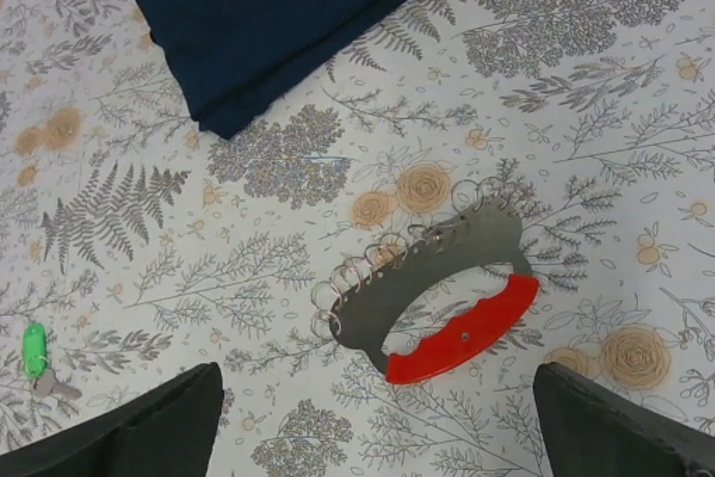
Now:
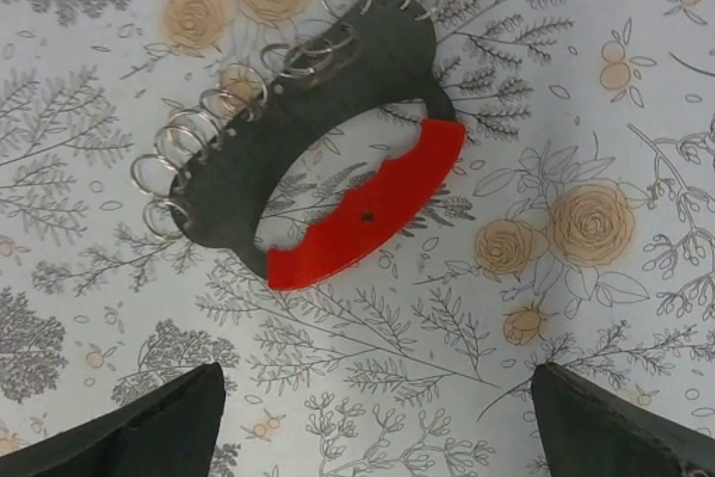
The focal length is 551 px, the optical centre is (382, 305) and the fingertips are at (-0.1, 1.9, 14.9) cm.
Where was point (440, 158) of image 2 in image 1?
[520, 299]
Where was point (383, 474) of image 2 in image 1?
out of view
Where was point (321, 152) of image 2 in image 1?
[438, 292]
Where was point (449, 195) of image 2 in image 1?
[525, 327]
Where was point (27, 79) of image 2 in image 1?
[262, 236]
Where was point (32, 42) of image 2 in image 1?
[272, 217]
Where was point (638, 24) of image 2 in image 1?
[663, 225]
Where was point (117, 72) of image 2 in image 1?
[316, 235]
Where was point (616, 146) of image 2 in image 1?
[651, 302]
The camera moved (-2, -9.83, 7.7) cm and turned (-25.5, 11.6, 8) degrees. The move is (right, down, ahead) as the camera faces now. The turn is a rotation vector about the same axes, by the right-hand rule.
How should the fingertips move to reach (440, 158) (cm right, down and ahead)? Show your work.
Same point in image 1: (520, 299)
Lens distortion: small
Without the rotation = (520, 299) rotated by (25.5, -11.6, -8) degrees = (393, 25)
Disparity in y = 25 - 158 = -133 px
Pixels from centre = 25 - 305 = -280 px
Depth = (focal length * move down - pixels from centre * move ahead) / disparity = (551 * (-9.83) - (-280) * 7.7) / (-133) = (-5416.33 - (-2156)) / (-133) = -3260.33 / (-133) = 24.5 cm
Right of the camera = (x - centre x) * depth / focal length = (440 - 382) * 24.5 / 551 = 2.6 cm
Down from the camera = (y - centre y) * depth / focal length = (158 - 305) * 24.5 / 551 = -6.5 cm
From the fingertips = (right, down, depth) - fingertips = (2.6, -6.5, 24.5) - (-0.1, 1.9, 14.9) = (2.7, -8.4, 9.6) cm
If I closed now, would that point be between the fingertips? no
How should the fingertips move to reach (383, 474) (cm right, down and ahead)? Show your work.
Same point in image 1: out of view, so can't triangulate
Depth ≈ 29.2 cm
Right of the camera = (x - centre x) * depth / focal length = (383 - 382) * 29.2 / 551 = 0.1 cm
Down from the camera = (y - centre y) * depth / focal length = (474 - 305) * 29.2 / 551 = 9.0 cm
From the fingertips = (right, down, depth) - fingertips = (0.1, 9.0, 29.2) - (-0.1, 1.9, 14.9) = (0.2, 7.1, 14.3) cm
If I closed now, would that point be between the fingertips? no
